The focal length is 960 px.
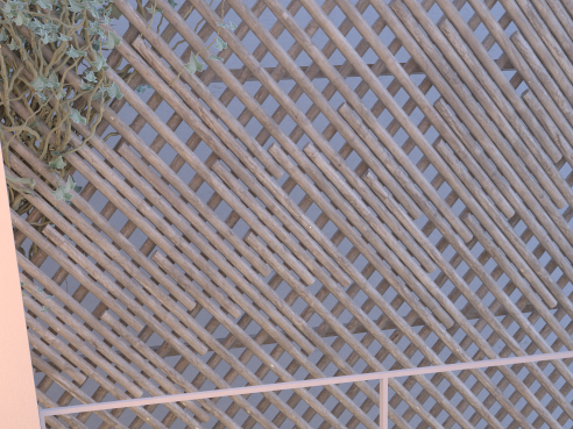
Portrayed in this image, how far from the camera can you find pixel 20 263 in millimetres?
2911

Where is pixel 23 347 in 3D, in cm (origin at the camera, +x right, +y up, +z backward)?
(-37, -17, -136)

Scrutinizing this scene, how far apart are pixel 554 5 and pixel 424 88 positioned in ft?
1.57

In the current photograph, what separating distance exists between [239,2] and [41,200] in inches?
31.1

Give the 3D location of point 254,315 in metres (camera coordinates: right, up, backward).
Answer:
(-0.10, -0.31, -3.20)

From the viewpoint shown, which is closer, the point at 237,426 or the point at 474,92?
the point at 237,426

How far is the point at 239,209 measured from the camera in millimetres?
3175

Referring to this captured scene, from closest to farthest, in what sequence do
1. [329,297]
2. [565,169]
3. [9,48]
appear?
[9,48] → [329,297] → [565,169]

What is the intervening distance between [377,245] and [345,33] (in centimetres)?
62

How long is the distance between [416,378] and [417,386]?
4.59 feet

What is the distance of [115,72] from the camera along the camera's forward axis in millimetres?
3074

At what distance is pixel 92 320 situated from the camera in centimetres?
299

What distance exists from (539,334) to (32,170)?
72.8 inches

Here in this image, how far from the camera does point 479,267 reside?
351cm

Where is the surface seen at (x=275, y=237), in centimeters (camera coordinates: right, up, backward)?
(-3, -7, -323)

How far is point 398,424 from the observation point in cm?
342

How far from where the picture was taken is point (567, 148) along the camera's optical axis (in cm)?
363

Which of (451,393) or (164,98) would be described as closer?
(164,98)

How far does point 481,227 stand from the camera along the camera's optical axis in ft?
11.5

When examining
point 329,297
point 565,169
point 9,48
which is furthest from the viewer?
point 565,169

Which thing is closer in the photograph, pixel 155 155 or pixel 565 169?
pixel 155 155

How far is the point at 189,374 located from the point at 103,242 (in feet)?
5.25

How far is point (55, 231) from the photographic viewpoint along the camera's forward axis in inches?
116
